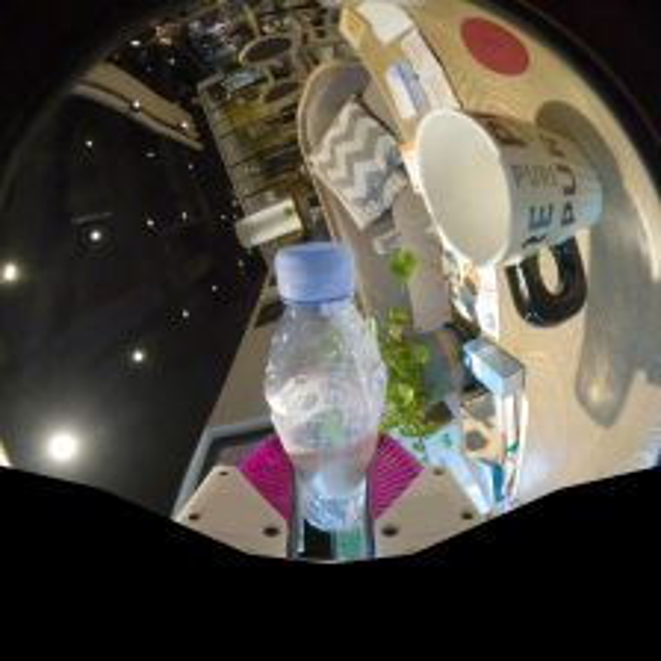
what is distance of the point at x=396, y=417 to the camera
Round it.
Answer:
~0.4 m
distance the point at x=299, y=163 and the point at x=154, y=278
Round it.
Answer:
~4.2 m
Camera distance of the point at x=160, y=163? Round it.
Answer:
~2.9 m
How far back from the lens is the point at x=299, y=163? Round it.
Answer:
~5.0 m
The point at x=228, y=432 is further than the point at x=523, y=367 by how much? Round it.
Answer:
~1.7 m
Given the point at x=154, y=278 and the point at x=202, y=275, return the one closer to the camera.
Answer:
The point at x=154, y=278
In three-dimensional space, how far apart are the point at x=523, y=367 and the point at x=228, y=432? Round it.
Answer:
~2.2 m
